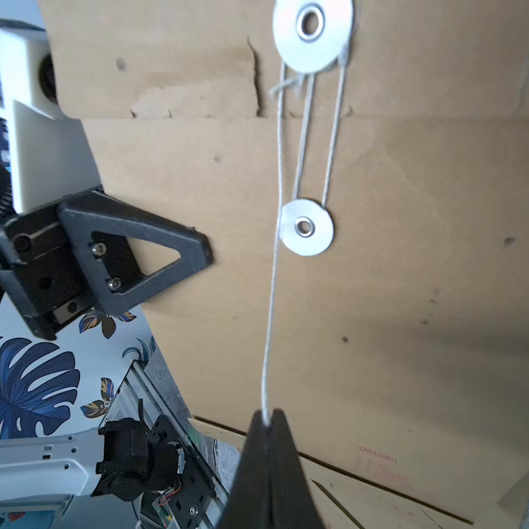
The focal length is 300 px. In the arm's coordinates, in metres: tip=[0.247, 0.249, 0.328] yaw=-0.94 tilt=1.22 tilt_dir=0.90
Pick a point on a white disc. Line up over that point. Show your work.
White disc: at (309, 50)
Going straight down, the gripper lands at: (407, 470)
Offset right in the picture ≈ 0.051 m, after correcting for the viewing angle (in raw pixels, the point is left of the landing spot)
Offset up in the picture ≈ 0.079 m
Picture right, in the arm's axes = (cos(yaw), sin(yaw)) = (cos(-0.94), sin(-0.94)) = (0.590, -0.808)
Picture up, in the arm's axes = (-sin(yaw), cos(yaw)) = (0.808, 0.590)
Move = offset right × picture right + offset up × picture up = 0.051 × (0.590, -0.808) + 0.079 × (0.808, 0.590) = (0.094, 0.005) m
New position = tip + move = (0.247, 0.249) + (0.094, 0.005) = (0.341, 0.254) m
Length of the move = √(0.094² + 0.005²) = 0.094 m
Lined up already (within 0.02 m)? 0.094 ≥ 0.02, so no
